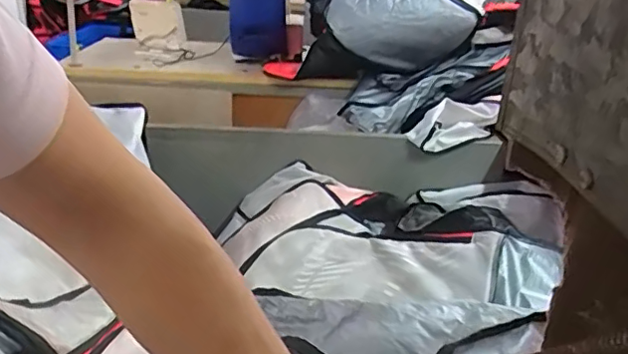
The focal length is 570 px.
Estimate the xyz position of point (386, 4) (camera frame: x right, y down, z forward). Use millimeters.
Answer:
(176, -418, 1372)

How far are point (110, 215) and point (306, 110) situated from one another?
4.111ft

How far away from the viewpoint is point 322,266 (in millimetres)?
1031

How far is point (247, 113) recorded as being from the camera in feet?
5.163

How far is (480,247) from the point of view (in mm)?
864

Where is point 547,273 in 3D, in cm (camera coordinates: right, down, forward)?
(35.2, 14.5, 84.8)

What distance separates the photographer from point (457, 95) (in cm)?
138.6

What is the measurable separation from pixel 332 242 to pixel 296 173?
242 millimetres

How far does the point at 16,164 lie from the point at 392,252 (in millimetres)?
800

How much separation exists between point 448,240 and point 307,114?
0.697m

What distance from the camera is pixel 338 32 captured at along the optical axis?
1440 mm

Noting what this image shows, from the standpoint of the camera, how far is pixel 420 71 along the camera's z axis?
4.803 ft

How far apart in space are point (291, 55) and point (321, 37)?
0.296 m

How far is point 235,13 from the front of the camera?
1.567 meters

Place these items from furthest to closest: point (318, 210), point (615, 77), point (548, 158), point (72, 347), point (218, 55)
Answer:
point (218, 55) > point (318, 210) > point (72, 347) > point (548, 158) > point (615, 77)

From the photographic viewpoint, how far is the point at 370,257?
1.005m

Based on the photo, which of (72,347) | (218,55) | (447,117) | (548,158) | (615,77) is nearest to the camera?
(615,77)

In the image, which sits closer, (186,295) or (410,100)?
(186,295)

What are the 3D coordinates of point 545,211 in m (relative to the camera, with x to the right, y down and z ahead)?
(0.463, 0.069, 1.126)

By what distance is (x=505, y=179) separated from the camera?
126.3cm

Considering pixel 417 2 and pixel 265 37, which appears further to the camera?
pixel 265 37

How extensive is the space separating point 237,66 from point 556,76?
1.526m

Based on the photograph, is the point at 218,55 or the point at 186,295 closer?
the point at 186,295
